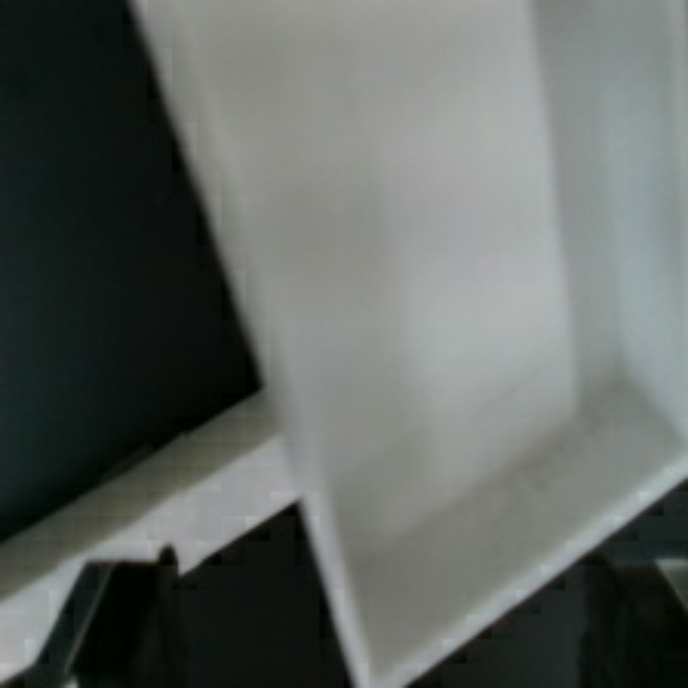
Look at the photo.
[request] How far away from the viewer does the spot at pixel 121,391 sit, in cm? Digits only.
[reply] 21.4
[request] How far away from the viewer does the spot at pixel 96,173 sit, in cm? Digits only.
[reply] 19.3
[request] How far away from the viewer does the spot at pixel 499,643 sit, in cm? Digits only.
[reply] 28.8
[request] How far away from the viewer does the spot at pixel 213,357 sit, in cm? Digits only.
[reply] 21.9
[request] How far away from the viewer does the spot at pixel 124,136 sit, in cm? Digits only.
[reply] 19.2
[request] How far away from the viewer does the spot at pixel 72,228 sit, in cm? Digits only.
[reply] 19.5
